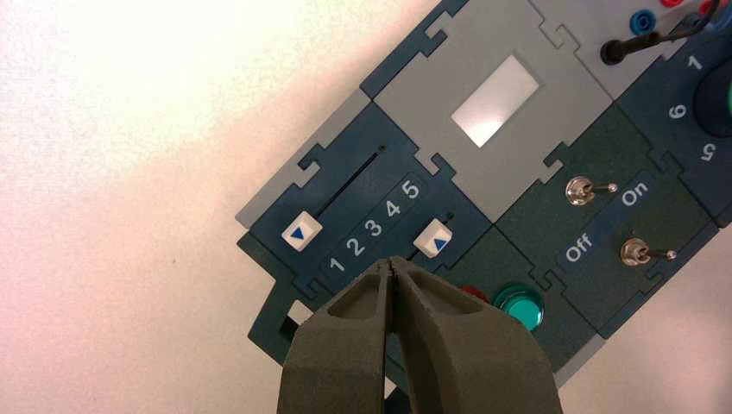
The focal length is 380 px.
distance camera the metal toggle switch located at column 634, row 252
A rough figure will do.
22 centimetres
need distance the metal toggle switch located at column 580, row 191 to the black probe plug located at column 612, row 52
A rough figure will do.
8 centimetres
